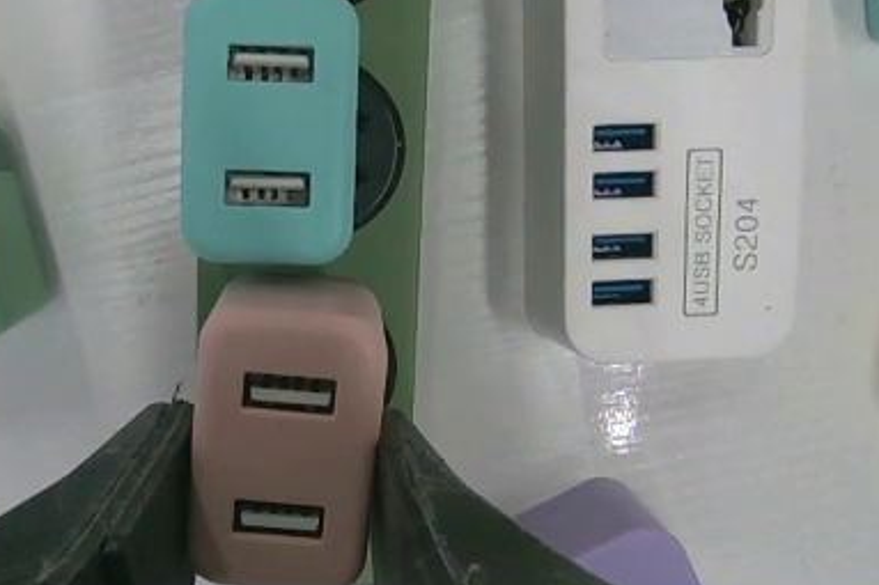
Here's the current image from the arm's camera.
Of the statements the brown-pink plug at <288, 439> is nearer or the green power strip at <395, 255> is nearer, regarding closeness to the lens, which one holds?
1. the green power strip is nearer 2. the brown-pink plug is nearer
2.

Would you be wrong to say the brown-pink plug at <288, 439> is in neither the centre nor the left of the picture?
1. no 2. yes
2.

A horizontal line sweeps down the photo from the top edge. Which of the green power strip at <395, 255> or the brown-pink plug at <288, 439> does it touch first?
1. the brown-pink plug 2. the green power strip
2.

